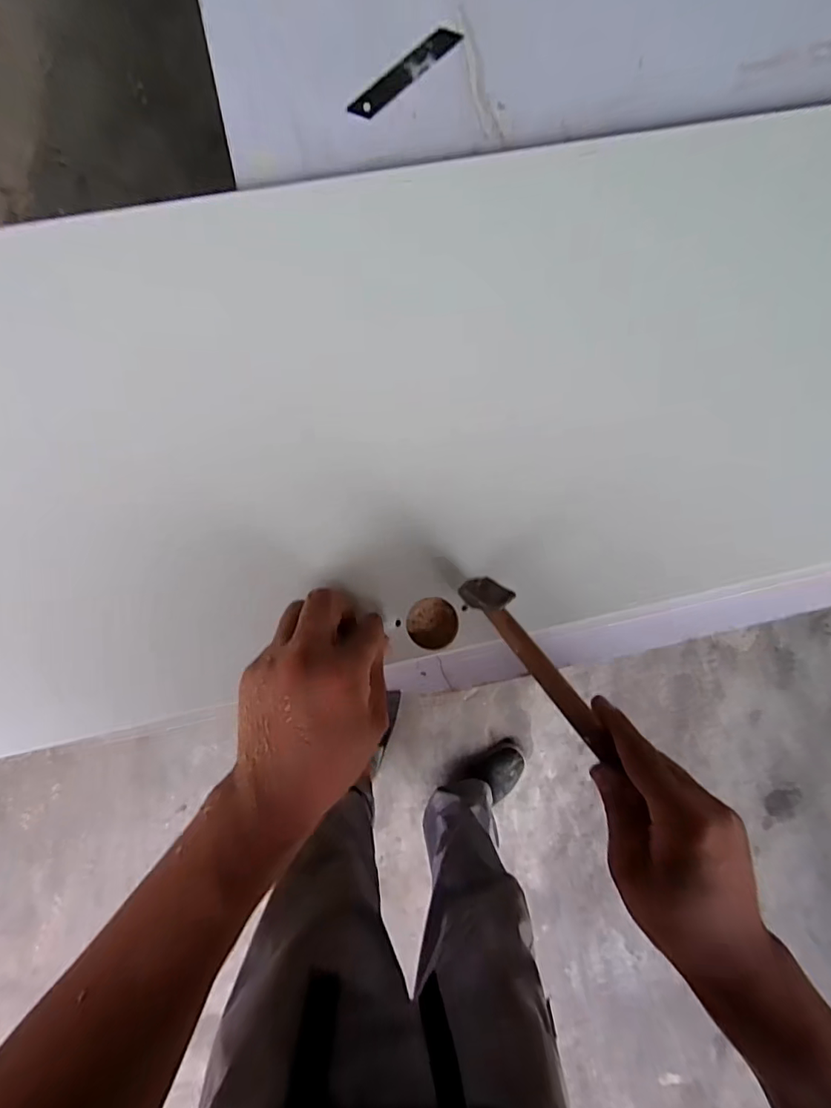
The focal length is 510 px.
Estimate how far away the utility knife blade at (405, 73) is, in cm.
37.8
